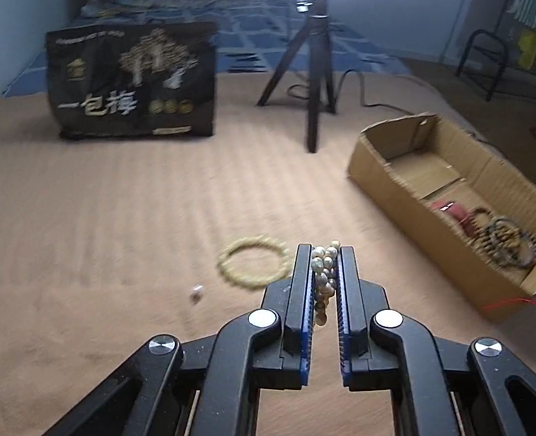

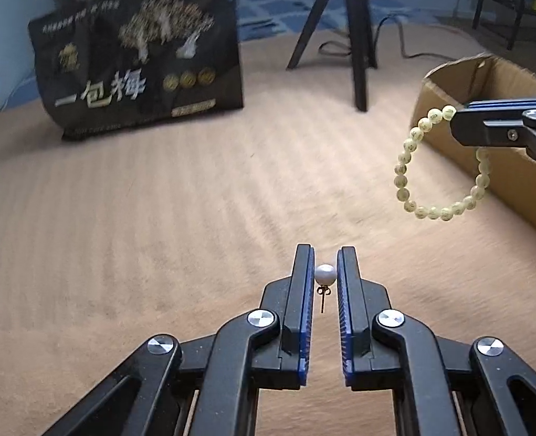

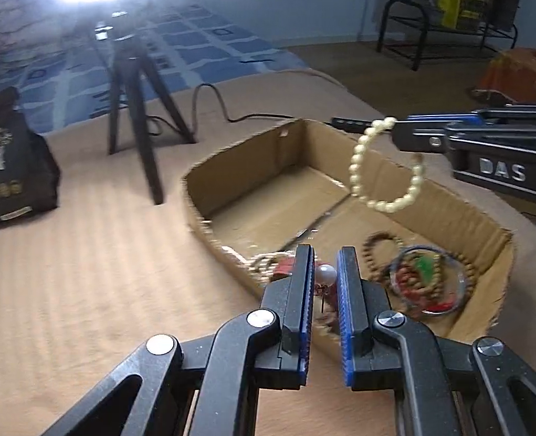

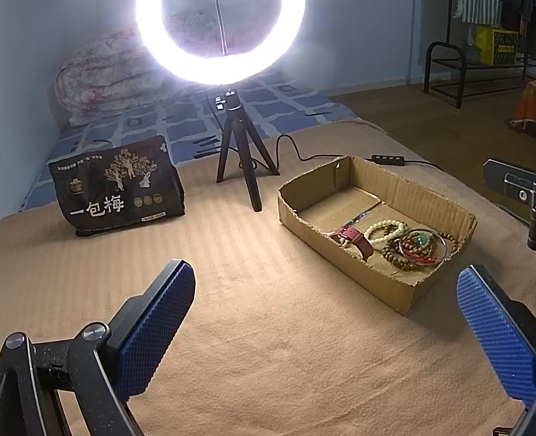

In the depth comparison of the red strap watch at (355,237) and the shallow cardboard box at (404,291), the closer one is the shallow cardboard box.
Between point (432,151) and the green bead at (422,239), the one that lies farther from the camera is point (432,151).
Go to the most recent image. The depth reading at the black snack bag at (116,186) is 20.6 inches.
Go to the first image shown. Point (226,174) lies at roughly 14.4 inches from the camera.
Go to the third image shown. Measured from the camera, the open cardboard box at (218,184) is 12.0 inches away.
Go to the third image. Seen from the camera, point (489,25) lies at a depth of 65.1 inches.
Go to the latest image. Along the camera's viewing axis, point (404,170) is 23.5 inches out.
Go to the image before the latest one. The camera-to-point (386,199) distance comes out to 12.3 inches.
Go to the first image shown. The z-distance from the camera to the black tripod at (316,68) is 14.7 inches.
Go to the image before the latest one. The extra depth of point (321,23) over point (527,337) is 57.5 inches.
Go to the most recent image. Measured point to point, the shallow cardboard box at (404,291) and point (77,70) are 48.1 inches apart.
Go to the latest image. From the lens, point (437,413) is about 9.9 inches away.
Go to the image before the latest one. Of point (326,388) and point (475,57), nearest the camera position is point (326,388).
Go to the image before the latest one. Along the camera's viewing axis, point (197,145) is 16.4 inches out.
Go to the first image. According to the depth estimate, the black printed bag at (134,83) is 13.8 inches from the camera.
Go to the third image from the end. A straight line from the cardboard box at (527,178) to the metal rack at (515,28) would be 67.9 inches long.
